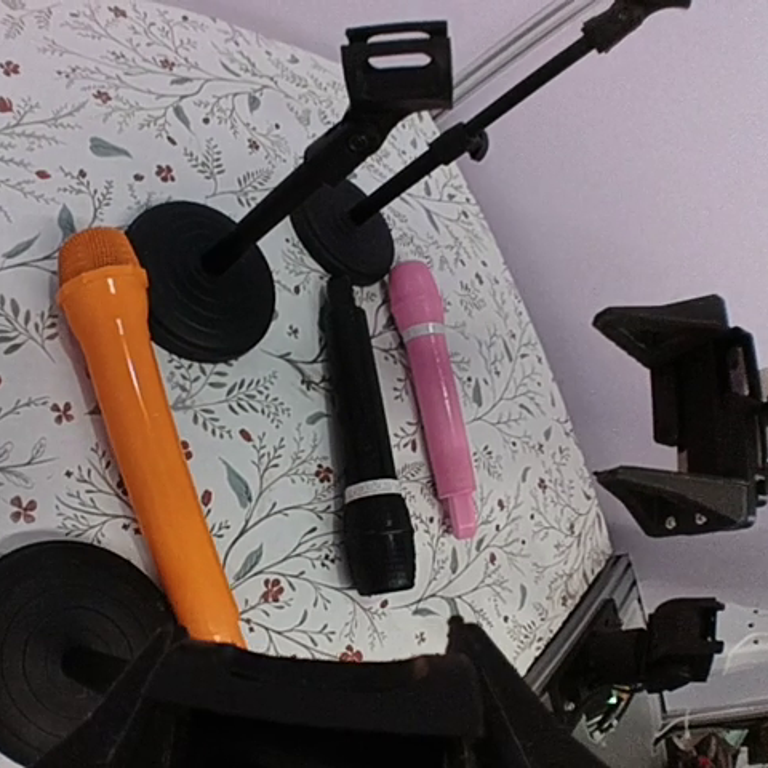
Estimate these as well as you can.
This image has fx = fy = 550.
Q1. From the camera's view, does putting your hand on the left side of the orange microphone located at x=103, y=280 and pushing move the orange microphone located at x=103, y=280 toward the bright pink microphone located at x=416, y=303?
(1) no
(2) yes
A1. 2

Q2. After a left-right flip of the image, is the bright pink microphone located at x=416, y=303 to the right or left of the orange microphone located at x=103, y=280?
(1) right
(2) left
A2. 2

Q3. If a depth cutoff kept only the closer of the bright pink microphone located at x=416, y=303 and the orange microphone located at x=103, y=280, would the bright pink microphone located at x=416, y=303 be kept?
(1) no
(2) yes
A3. 1

